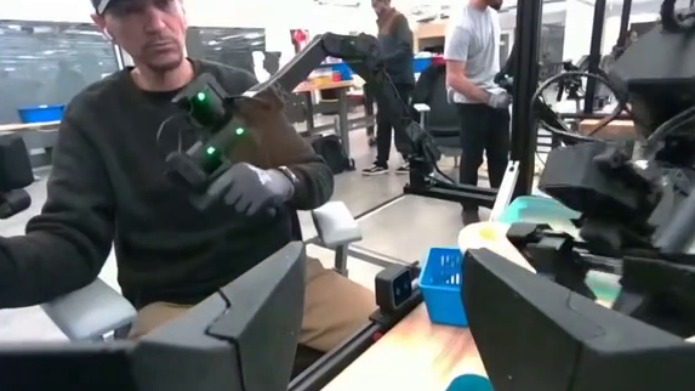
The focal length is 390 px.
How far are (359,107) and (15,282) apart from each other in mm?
5157

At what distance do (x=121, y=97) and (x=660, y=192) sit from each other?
794mm

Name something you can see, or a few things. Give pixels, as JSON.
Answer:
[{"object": "seated person", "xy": [167, 187]}]

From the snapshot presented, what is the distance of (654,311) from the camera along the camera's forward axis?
0.750ft

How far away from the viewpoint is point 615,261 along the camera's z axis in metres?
0.27

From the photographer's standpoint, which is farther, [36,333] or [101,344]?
[36,333]

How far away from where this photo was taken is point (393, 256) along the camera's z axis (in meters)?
2.48

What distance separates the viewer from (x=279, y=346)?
8.0cm

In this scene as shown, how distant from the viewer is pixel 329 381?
41.3 centimetres

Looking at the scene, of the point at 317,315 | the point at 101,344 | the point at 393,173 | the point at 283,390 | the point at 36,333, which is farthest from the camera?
the point at 393,173

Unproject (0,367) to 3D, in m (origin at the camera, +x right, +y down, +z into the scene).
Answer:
(-0.030, 0.015, 0.035)

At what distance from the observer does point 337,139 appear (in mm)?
4464

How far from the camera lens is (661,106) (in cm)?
24.7

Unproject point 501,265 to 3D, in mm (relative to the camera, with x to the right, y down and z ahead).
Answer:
(34, 15, 87)

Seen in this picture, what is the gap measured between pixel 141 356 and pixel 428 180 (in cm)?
95.6

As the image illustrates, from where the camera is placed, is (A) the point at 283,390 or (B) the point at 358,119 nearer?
(A) the point at 283,390

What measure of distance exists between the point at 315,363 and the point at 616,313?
0.41 meters

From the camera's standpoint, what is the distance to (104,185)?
0.70 meters
